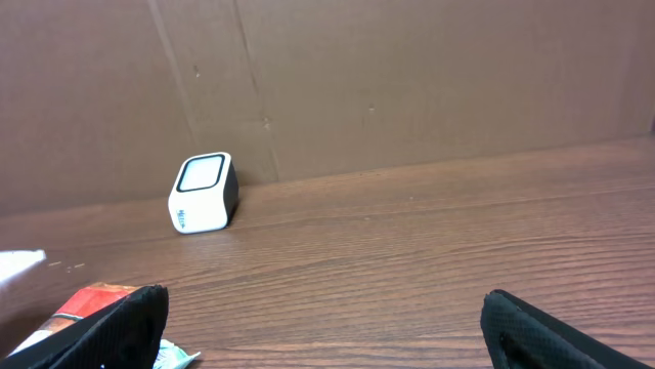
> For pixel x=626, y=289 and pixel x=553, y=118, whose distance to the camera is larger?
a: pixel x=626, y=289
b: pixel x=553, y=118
b
